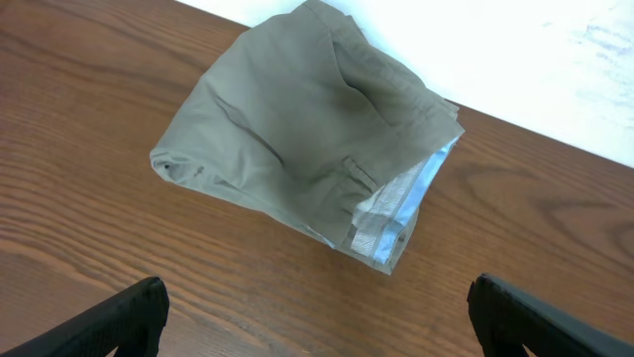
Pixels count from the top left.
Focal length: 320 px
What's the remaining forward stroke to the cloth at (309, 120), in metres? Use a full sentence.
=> The forward distance from the fingertips along the tool axis to the cloth at (309, 120) is 0.277 metres.
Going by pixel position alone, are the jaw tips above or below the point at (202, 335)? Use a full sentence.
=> In the image, the jaw tips are above the point at (202, 335).
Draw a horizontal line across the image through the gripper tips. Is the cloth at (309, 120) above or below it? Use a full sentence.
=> In the image, the cloth at (309, 120) is above the gripper tips.
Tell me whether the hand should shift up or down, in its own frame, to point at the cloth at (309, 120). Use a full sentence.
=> For pointing at the cloth at (309, 120), the required vertical shift in the gripper's own frame is down.
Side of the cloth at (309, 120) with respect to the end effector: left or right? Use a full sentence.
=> To bring the tool in line with the cloth at (309, 120), nudge it left.
